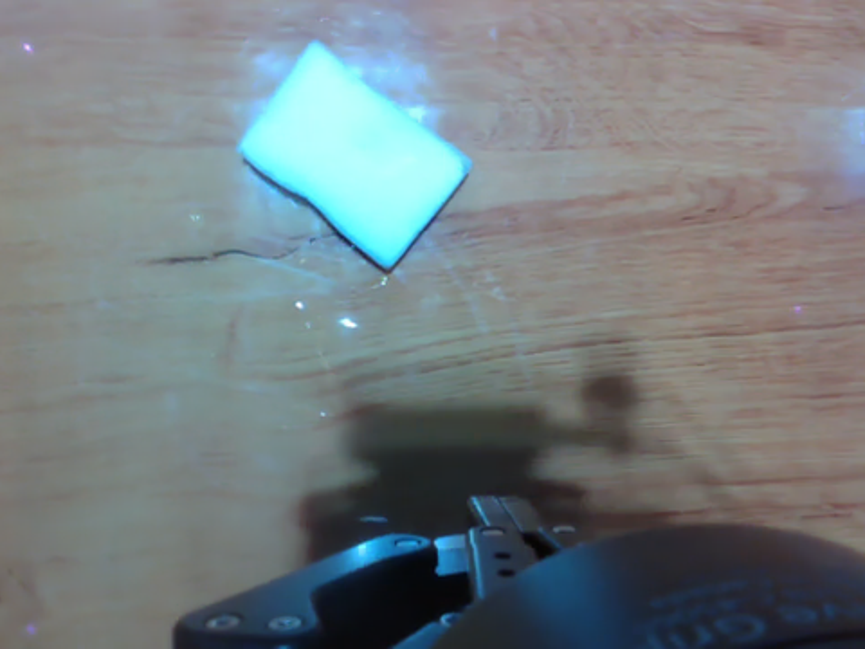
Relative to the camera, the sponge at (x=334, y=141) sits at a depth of 38.9 centimetres.
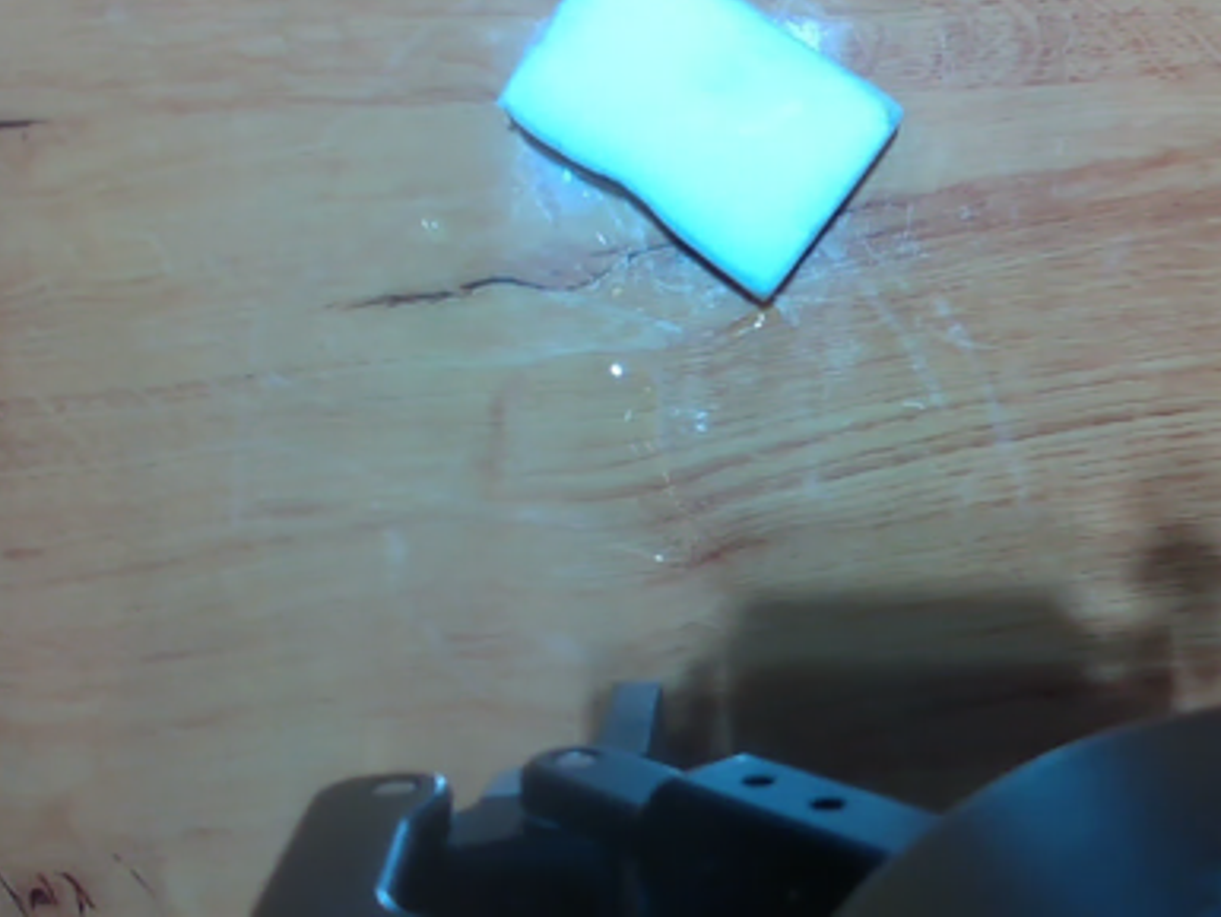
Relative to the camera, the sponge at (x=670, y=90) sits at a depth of 39.8 centimetres.
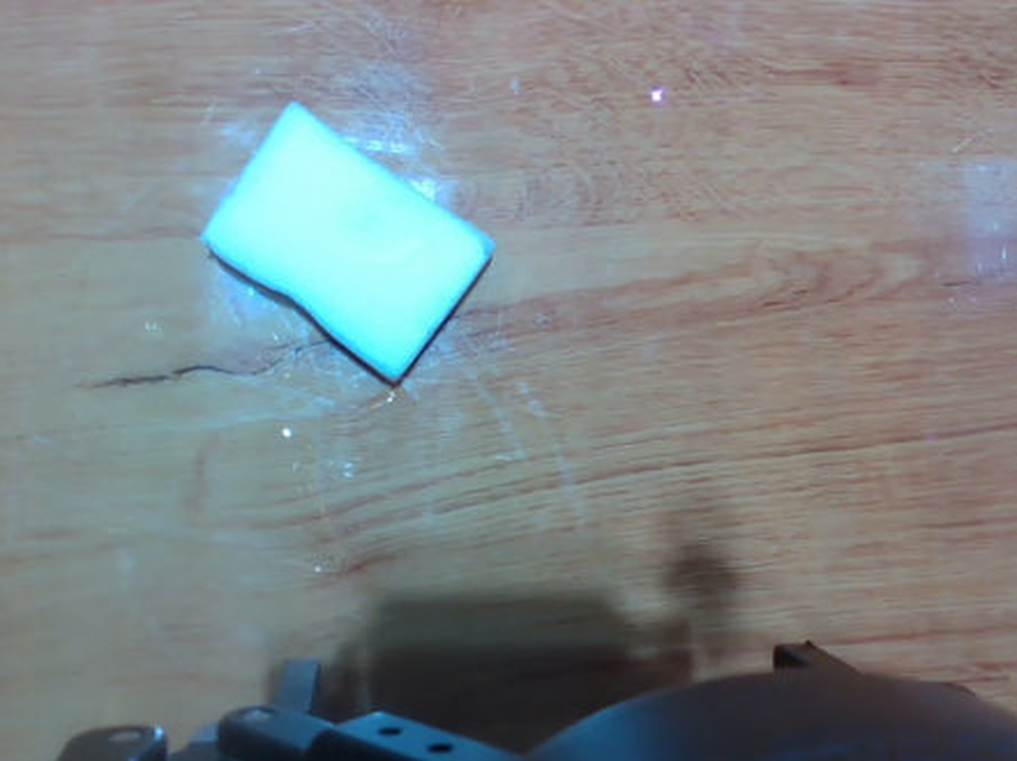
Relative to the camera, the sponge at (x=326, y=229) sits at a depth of 39.8 centimetres.
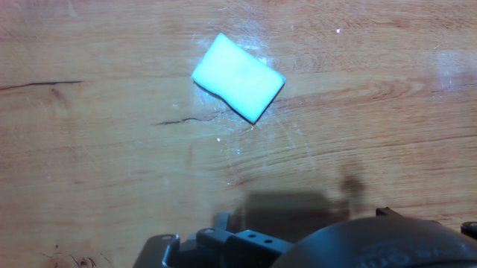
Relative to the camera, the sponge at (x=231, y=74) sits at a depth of 39.8 centimetres.
